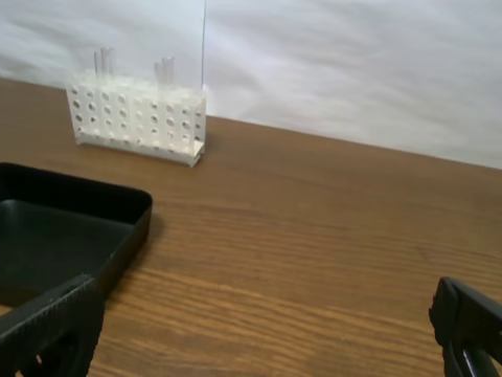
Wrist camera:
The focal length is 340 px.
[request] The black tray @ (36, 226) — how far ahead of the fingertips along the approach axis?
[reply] 21.2 centimetres in the pointing direction.
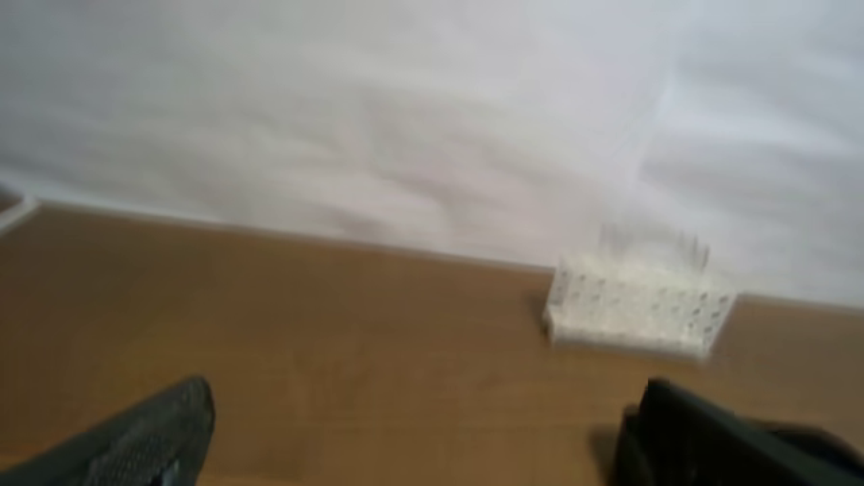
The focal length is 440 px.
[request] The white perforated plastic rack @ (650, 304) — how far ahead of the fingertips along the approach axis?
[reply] 33.6 centimetres in the pointing direction.
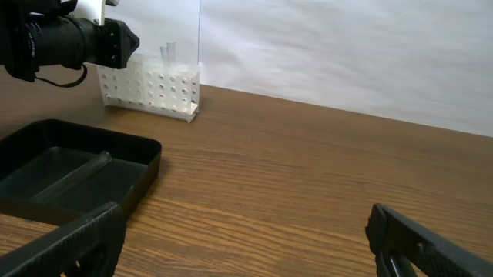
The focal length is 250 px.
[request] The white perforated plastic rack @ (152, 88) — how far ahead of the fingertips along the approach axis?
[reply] 38.1 centimetres in the pointing direction.
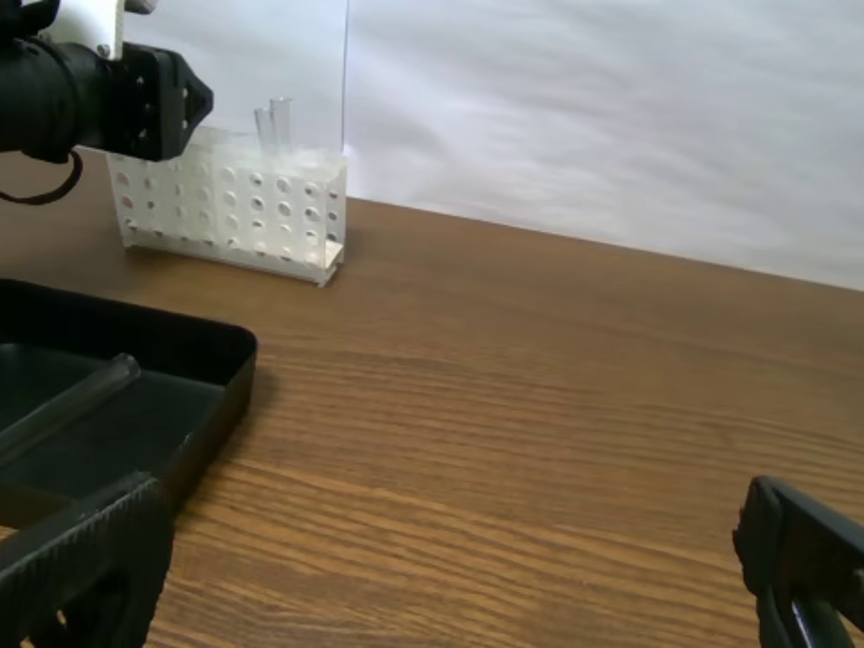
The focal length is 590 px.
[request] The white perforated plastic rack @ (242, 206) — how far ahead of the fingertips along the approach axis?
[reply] 38.0 centimetres in the pointing direction.
